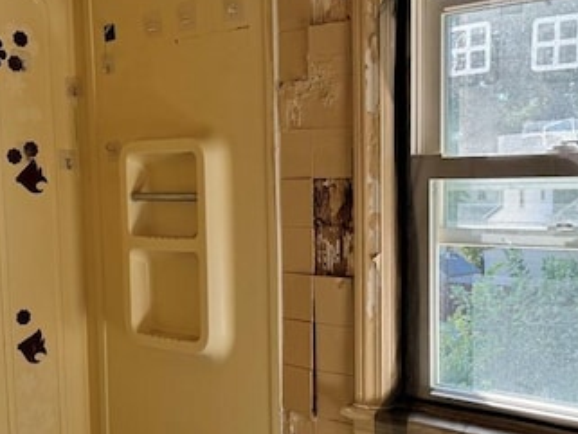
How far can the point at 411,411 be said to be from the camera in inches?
69.4

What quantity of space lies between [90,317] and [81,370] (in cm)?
17

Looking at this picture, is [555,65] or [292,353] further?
[292,353]

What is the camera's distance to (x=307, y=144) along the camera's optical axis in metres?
1.91

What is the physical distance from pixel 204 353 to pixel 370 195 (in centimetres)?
64

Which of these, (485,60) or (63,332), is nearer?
(485,60)

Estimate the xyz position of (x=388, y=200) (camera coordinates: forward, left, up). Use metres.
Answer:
(1.79, -0.22, 0.04)

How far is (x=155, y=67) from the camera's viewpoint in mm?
2225

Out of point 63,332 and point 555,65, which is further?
point 63,332

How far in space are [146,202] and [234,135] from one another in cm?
38

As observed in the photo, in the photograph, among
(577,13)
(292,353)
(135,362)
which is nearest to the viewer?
(577,13)

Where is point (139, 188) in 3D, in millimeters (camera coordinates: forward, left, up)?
(2261, 415, 78)

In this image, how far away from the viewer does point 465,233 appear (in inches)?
68.9

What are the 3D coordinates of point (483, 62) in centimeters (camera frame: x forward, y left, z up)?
(170, -41, 33)

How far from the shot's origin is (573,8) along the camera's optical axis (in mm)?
1560

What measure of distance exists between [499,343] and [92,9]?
1.51 metres

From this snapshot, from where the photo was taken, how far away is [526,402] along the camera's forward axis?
5.44 ft

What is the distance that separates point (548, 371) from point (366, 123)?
0.66m

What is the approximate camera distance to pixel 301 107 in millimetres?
1920

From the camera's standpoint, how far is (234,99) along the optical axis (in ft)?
6.71

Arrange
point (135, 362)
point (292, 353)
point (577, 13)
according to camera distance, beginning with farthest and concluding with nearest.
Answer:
point (135, 362), point (292, 353), point (577, 13)

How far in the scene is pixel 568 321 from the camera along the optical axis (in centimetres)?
159

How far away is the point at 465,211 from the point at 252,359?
26.7 inches
